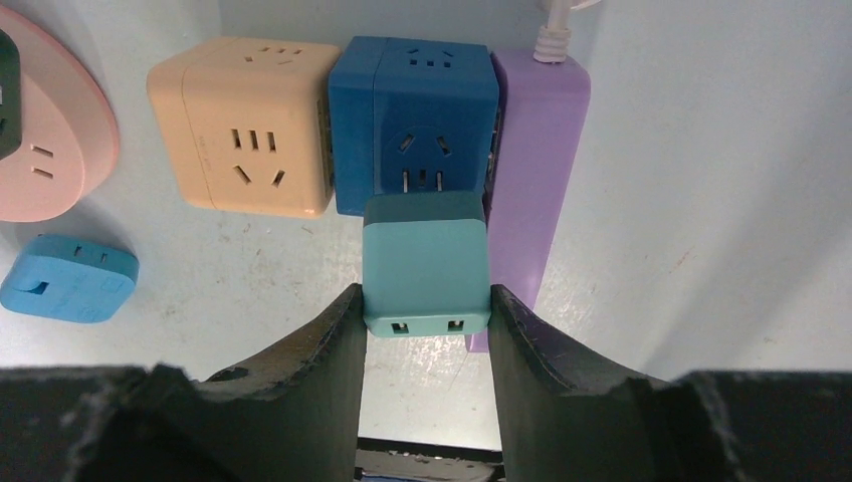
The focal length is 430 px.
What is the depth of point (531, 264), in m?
0.202
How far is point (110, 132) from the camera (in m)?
0.211
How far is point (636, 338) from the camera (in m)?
0.322
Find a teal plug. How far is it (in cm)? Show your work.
Location: (427, 285)
Opposite edges: (421, 193), (428, 336)
Apparent size = √((428 − 421)² + (336 − 193)²) = 143 px
Physical size ≈ 4.9 cm
Depth = focal length × physical size / apparent size = 430 × 4.9 / 143 = 14.7 cm
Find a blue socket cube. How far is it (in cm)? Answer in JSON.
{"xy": [69, 283], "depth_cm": 25.0}
